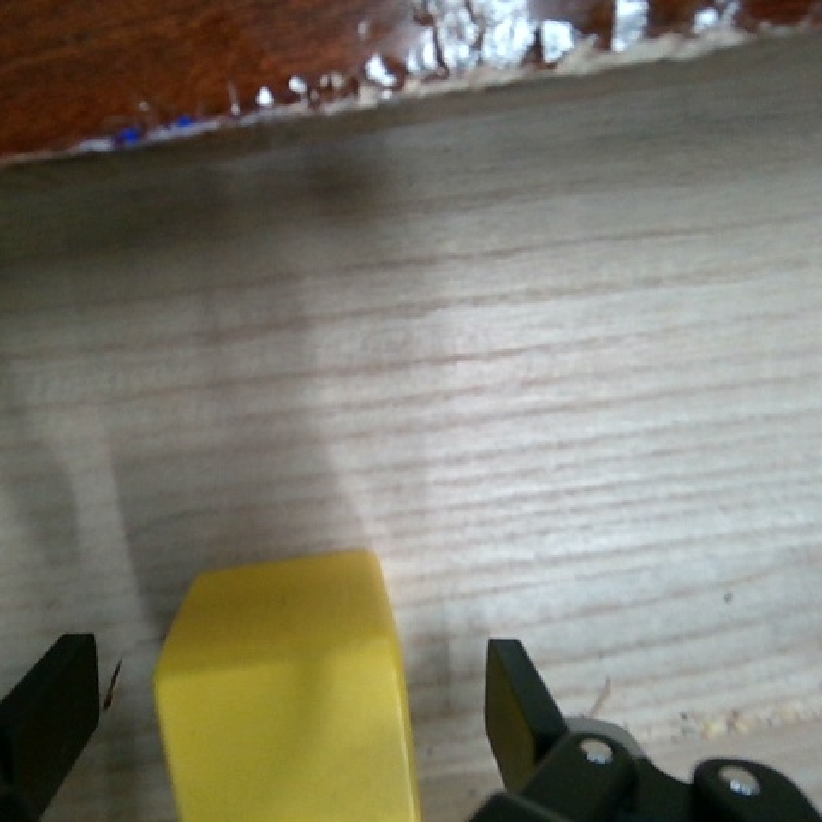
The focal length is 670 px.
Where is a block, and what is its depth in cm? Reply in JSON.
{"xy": [281, 706], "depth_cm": 12.7}
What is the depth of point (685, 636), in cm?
18.3
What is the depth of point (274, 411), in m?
0.167
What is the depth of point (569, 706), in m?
0.185
